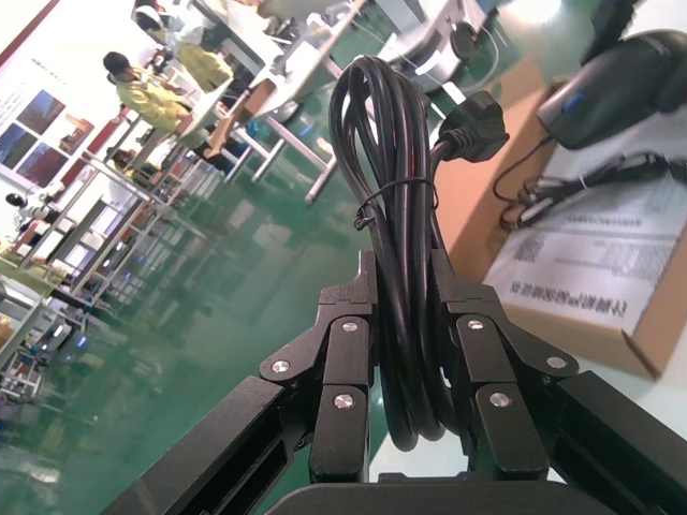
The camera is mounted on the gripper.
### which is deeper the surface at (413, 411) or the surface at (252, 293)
The surface at (252, 293)

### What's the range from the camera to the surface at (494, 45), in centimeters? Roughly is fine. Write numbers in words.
Two hundred twenty-two centimetres

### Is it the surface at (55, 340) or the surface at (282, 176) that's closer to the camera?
The surface at (282, 176)

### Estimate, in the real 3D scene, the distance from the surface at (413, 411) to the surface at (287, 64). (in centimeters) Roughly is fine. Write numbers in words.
One hundred ninety-eight centimetres

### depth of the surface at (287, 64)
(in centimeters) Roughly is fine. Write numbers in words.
One hundred ninety-two centimetres

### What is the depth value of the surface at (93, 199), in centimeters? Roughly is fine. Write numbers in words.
Five hundred fifty-eight centimetres

